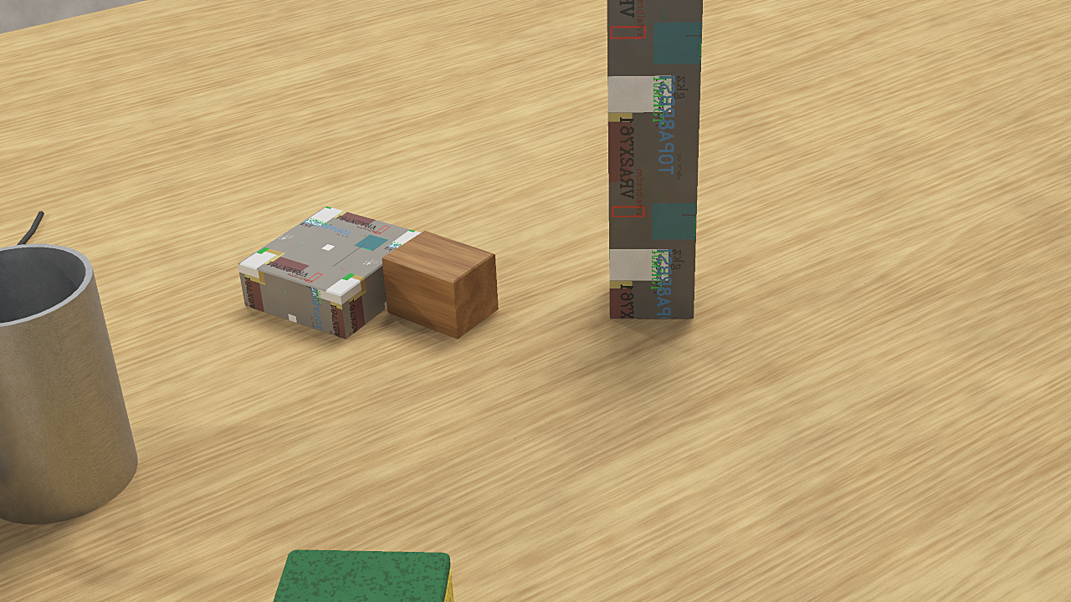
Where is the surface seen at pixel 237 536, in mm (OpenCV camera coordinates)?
(-136, 108, 626)

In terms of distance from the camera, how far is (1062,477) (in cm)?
64.0

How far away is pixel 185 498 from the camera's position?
0.650 metres

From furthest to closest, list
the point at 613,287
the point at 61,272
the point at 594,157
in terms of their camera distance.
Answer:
the point at 594,157, the point at 613,287, the point at 61,272

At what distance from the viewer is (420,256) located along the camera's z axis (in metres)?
0.764

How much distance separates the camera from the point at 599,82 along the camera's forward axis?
1.064m

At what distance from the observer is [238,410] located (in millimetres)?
710

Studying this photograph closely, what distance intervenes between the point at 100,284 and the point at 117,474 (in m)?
0.207

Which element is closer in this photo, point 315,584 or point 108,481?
point 315,584

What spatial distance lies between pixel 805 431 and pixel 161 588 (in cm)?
31.4

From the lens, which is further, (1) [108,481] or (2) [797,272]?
(2) [797,272]

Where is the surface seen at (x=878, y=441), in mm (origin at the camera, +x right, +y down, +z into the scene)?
(168, 69, 669)

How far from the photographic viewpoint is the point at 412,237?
0.800m

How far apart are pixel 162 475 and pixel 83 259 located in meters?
0.114

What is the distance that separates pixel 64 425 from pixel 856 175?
53.8 centimetres

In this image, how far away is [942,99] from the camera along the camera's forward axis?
3.322 ft

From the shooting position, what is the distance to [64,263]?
642 mm
